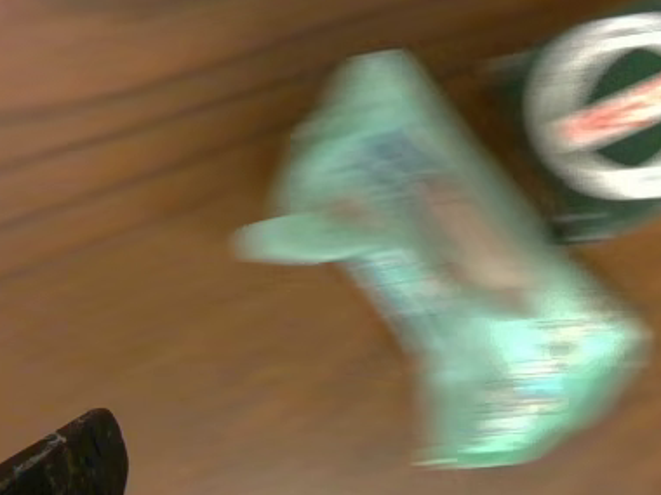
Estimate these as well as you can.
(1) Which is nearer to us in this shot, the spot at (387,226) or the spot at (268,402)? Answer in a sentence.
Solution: The spot at (387,226) and the spot at (268,402) differ in depth, and the closer of them is the spot at (387,226).
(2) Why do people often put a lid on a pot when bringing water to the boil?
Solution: The lid traps heat and steam, so the water boils sooner and less energy is wasted.
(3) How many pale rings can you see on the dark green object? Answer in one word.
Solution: One
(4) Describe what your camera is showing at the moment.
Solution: A blurry view of a brown wooden surface with a crumpled pale green packet on it, part of a dark green object with a pale ring and a red-and-white band at the upper right, and a dark gripper tip at the lower left.
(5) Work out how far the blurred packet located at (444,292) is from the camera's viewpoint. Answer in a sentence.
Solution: The distance from the camera to the blurred packet located at (444,292) is 0.158 meters.
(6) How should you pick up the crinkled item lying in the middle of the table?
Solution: Pinch it gently near its narrow middle and lift slowly, since it looks soft and could crumple.
